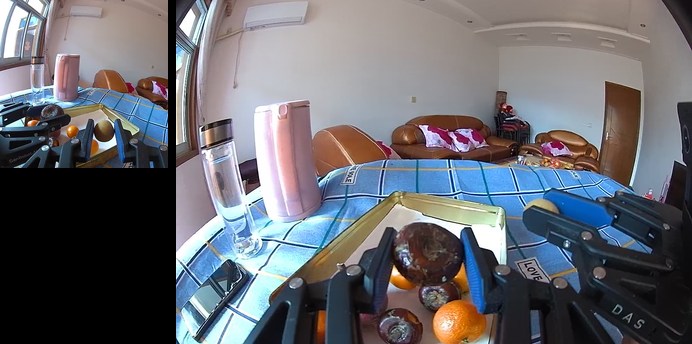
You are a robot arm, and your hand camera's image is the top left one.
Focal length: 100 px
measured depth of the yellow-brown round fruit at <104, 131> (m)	0.10
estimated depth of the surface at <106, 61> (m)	2.45
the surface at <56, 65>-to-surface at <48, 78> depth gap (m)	1.92
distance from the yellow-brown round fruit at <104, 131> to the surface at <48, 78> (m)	2.48
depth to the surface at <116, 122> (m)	0.10
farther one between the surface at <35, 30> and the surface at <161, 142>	surface at <35, 30>
